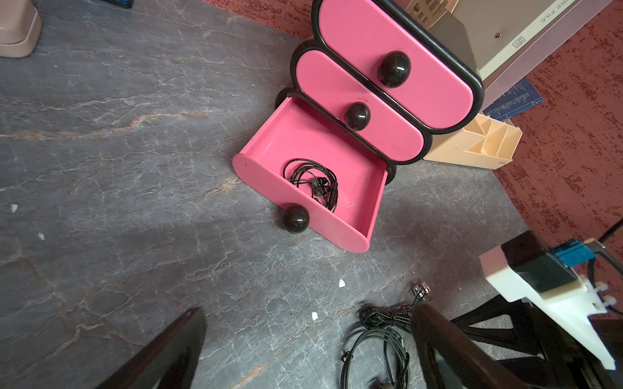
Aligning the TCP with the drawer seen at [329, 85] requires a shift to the right.
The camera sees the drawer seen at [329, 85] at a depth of 259 millimetres.
